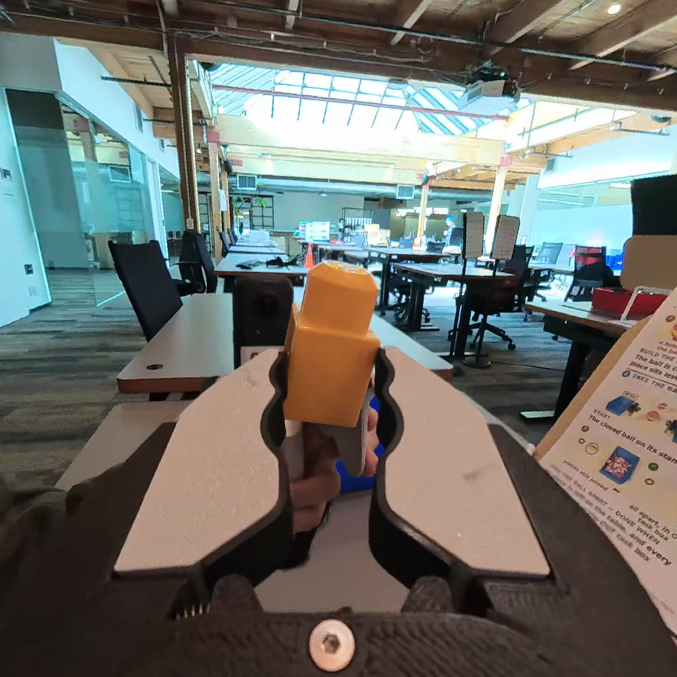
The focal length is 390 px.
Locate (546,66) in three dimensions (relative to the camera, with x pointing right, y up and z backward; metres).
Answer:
(2.643, 3.416, -5.371)

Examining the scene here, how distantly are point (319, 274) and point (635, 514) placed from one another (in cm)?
32.5

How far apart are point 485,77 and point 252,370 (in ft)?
19.489

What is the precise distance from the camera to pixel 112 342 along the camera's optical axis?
373.0 centimetres

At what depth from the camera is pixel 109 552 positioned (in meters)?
0.061

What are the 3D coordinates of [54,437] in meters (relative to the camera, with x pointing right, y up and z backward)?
(-1.552, -0.548, -2.022)

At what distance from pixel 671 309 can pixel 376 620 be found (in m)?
0.427

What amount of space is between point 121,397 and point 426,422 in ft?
9.518

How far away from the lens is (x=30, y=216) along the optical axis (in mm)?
4780

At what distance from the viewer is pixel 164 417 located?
71.1 centimetres

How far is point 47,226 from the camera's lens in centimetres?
498.4

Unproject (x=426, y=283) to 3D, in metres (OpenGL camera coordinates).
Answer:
(0.829, 0.492, -3.759)

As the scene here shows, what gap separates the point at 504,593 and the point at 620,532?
0.324 meters

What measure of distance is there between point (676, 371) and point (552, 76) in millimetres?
6614

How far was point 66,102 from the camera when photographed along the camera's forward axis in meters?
4.854

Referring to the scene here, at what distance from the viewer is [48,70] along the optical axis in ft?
14.656

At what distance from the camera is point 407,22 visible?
445.6 cm

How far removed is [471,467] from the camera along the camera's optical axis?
0.080 m
